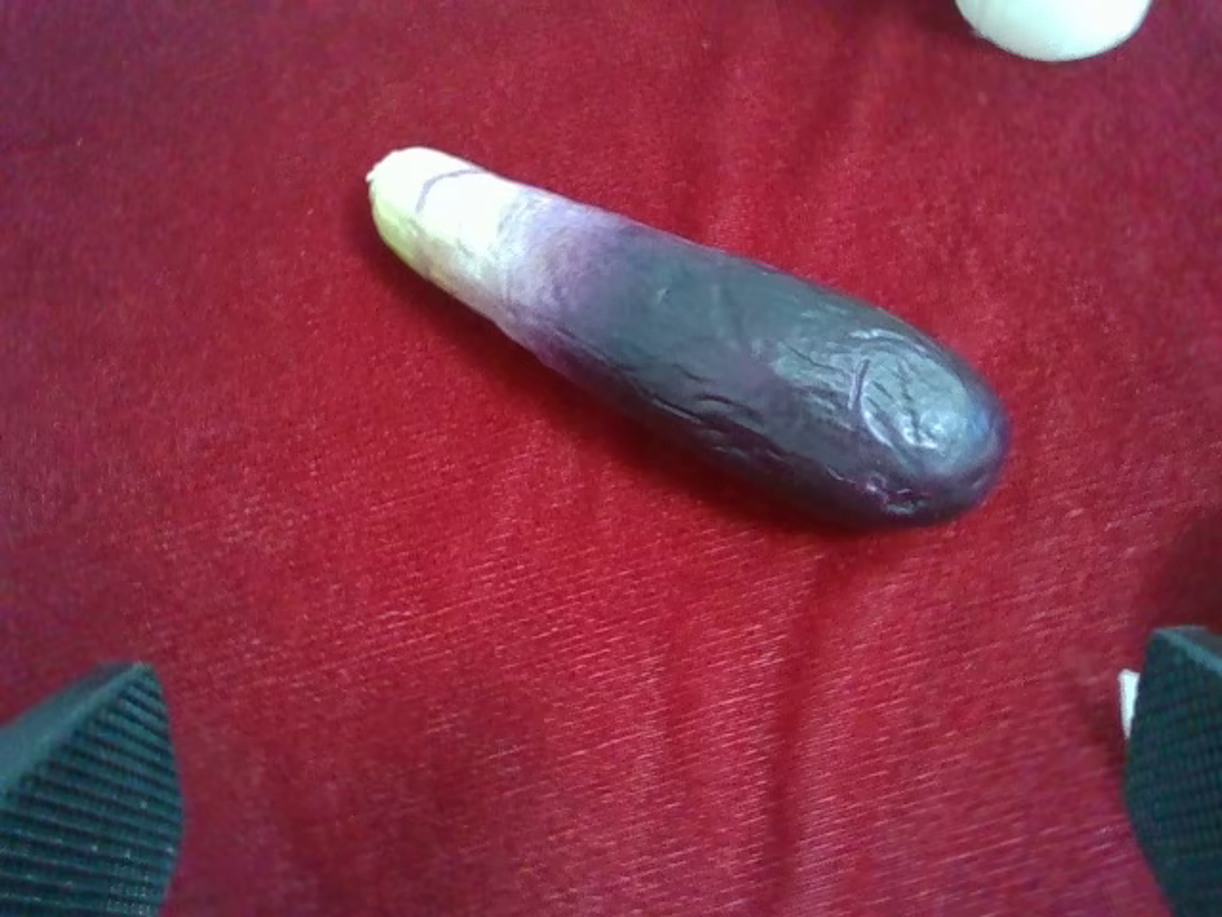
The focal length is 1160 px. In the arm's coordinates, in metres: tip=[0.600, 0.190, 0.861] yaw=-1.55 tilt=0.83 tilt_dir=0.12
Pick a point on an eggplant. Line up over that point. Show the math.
Eggplant: at (812, 392)
Spot straight below the gripper: (714, 842)
Gap right in the picture ~ 0.027 m
Gap up in the picture ~ 0.075 m
Picture right, in the arm's axes = (cos(yaw), sin(yaw)) = (cos(-1.55), sin(-1.55)) = (0.021, -1.000)
Picture up, in the arm's axes = (-sin(yaw), cos(yaw)) = (1.000, 0.021)
Move = gap right * picture right + gap up * picture up = 0.027 * (0.021, -1.000) + 0.075 * (1.000, 0.021) = (0.076, -0.025) m
New position = tip + move = (0.600, 0.190) + (0.076, -0.025) = (0.676, 0.165) m
Distance to move = sqrt(0.076**2 + (-0.025)**2) = 0.080 m
Lined up to begin with (within 0.02 m)? 0.080 >= 0.02, so no
